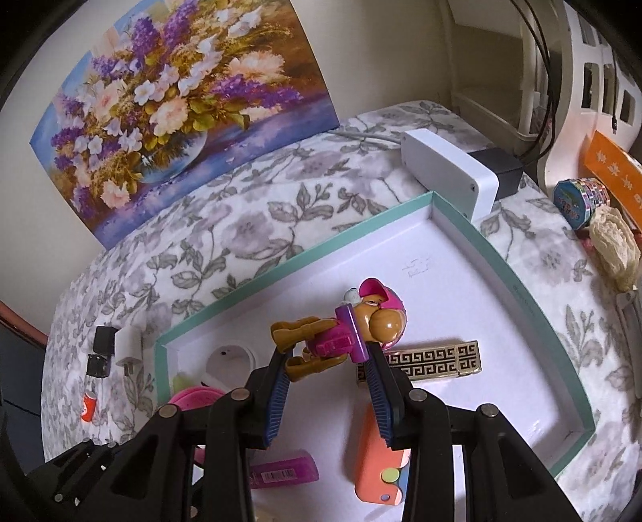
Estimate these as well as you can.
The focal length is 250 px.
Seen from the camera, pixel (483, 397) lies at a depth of 12.5 centimeters.
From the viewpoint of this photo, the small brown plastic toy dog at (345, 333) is 10.2 centimeters away.
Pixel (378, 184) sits 24.4 centimeters from the camera.
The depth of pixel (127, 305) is 28.5 centimeters.
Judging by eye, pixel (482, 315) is 15.1 centimeters from the camera.
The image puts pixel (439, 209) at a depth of 18.5 centimeters.
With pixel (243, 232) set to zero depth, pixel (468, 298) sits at -10.8 centimeters.
